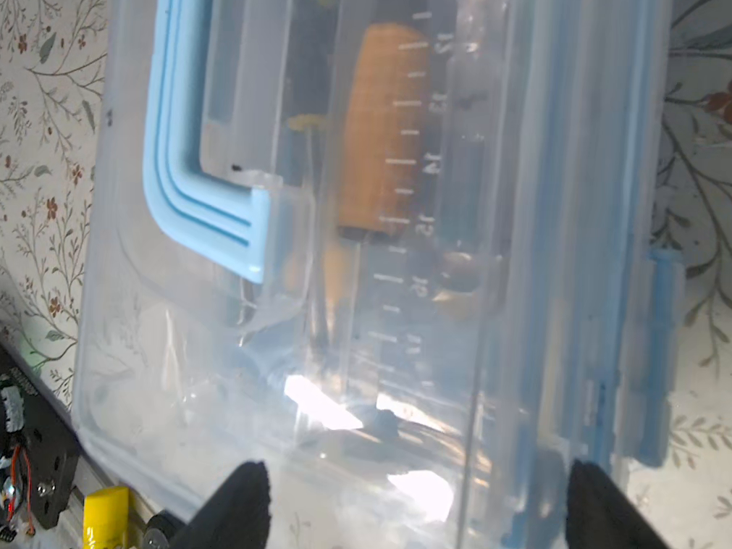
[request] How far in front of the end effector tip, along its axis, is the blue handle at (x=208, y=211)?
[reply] roughly 4.3 centimetres
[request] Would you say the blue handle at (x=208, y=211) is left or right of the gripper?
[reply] left
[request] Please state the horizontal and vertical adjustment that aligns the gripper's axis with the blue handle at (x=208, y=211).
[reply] left: 4.9 centimetres, then up: 3.5 centimetres
